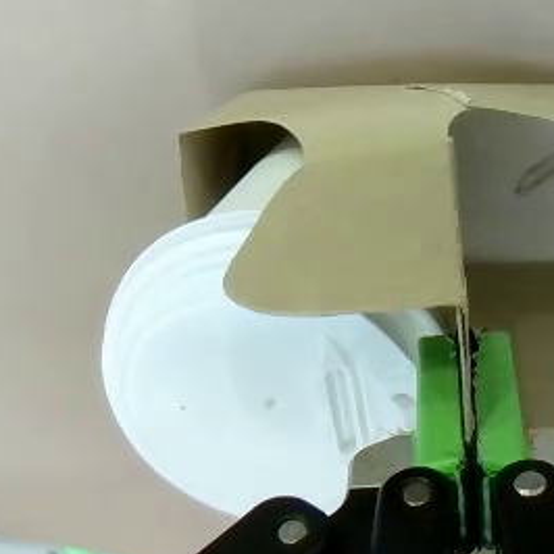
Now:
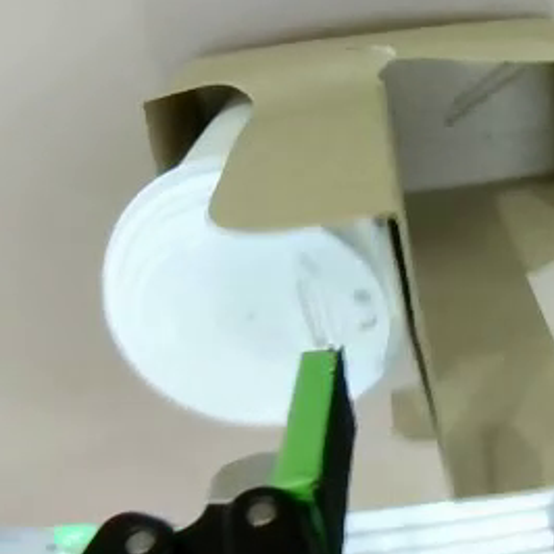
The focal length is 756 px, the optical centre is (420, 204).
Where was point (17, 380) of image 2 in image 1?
[26, 397]
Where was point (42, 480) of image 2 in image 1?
[42, 499]
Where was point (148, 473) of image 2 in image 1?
[153, 511]
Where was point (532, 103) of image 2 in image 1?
out of view
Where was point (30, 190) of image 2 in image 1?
[55, 206]
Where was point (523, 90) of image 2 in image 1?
out of view
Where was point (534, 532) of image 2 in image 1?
out of view
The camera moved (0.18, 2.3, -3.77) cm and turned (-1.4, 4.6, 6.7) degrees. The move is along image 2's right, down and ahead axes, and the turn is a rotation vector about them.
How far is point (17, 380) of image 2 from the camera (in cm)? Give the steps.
Match in image 1: (26, 397)
Lens distortion: too large to triangulate
Estimated depth ≈ 40.6 cm
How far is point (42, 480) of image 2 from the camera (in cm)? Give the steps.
Match in image 1: (42, 499)
Lens distortion: too large to triangulate
Estimated depth ≈ 43.4 cm
